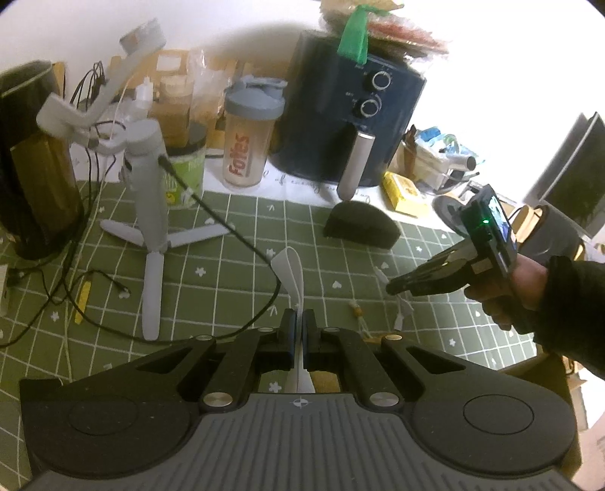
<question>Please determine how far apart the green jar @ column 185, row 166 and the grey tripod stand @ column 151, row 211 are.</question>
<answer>about 4.7 inches</answer>
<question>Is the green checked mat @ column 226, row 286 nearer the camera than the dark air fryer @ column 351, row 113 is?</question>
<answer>yes</answer>
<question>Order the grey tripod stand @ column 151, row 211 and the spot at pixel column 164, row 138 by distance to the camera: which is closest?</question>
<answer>the grey tripod stand @ column 151, row 211</answer>
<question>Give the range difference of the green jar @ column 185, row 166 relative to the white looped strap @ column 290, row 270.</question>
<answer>about 7.5 inches</answer>
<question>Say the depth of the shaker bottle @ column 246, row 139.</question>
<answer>about 15.6 inches</answer>
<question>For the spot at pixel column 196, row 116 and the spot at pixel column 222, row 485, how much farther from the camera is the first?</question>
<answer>about 17.5 inches</answer>
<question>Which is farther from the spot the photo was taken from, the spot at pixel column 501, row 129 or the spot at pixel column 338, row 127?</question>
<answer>the spot at pixel column 501, row 129</answer>
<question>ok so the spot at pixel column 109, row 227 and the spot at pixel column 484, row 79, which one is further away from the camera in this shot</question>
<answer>the spot at pixel column 484, row 79</answer>
